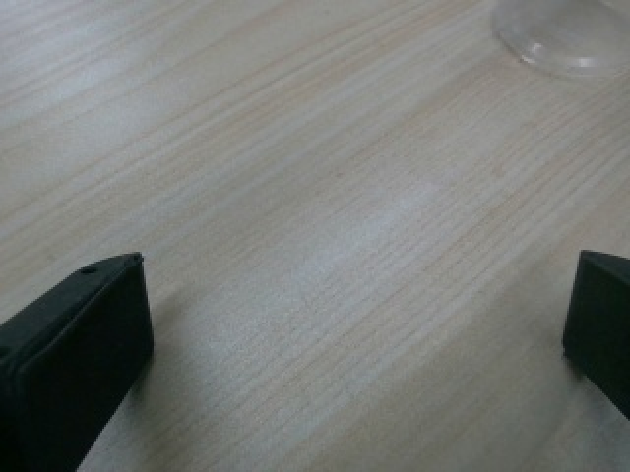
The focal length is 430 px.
I'd like to know the distance between the point at [404, 44] and the point at [575, 445]. (in millimetres) Format: JSON

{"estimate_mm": 128}

For this image, determine the depth of the point at [404, 44]. (in millimetres) Format: JSON

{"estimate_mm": 147}

For this image, determine the depth of the point at [451, 177]. (in millimetres) Format: JSON

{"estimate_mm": 126}

